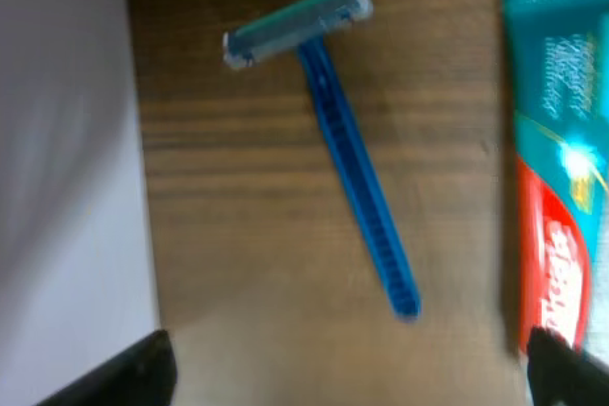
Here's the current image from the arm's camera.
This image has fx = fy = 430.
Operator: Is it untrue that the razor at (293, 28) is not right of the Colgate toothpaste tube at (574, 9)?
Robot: No
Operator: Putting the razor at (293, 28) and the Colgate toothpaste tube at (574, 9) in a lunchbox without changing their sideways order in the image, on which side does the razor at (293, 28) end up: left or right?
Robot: Left
